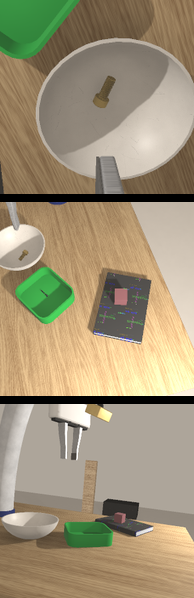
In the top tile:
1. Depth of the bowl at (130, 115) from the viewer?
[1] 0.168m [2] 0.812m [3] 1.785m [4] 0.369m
4
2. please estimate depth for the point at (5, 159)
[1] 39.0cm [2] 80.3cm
1
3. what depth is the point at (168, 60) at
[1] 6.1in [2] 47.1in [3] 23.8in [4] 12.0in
4
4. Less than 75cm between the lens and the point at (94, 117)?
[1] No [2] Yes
2
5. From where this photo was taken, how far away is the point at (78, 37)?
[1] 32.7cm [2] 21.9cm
1
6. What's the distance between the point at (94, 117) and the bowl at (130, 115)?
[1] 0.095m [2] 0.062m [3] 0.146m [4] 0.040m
4
